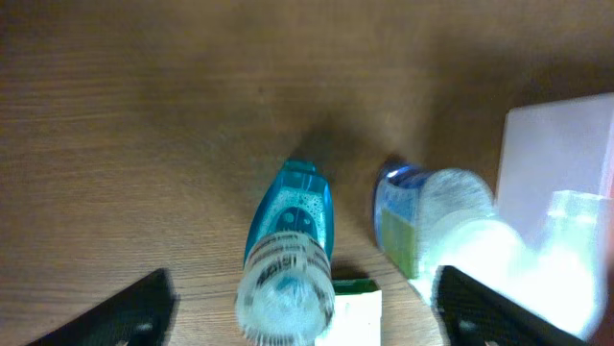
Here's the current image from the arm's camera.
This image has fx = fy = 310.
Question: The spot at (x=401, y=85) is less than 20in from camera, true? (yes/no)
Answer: yes

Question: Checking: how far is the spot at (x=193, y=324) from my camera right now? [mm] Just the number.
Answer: 274

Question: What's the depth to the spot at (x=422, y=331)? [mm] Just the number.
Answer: 283

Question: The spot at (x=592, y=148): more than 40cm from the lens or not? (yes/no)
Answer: no

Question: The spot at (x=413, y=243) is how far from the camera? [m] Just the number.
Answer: 0.175

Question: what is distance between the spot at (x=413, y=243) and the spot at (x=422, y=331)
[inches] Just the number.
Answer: 6.2

